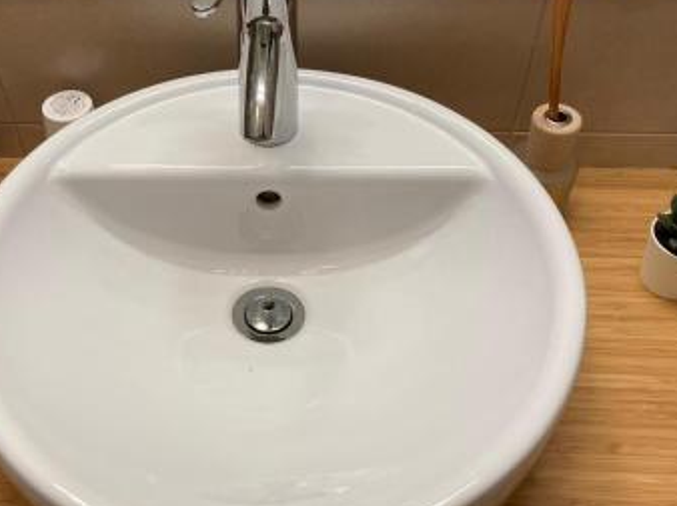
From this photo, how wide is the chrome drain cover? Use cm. 6.1
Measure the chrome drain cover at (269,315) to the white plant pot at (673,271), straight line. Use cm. 35.0
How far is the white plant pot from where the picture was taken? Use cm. 104.5
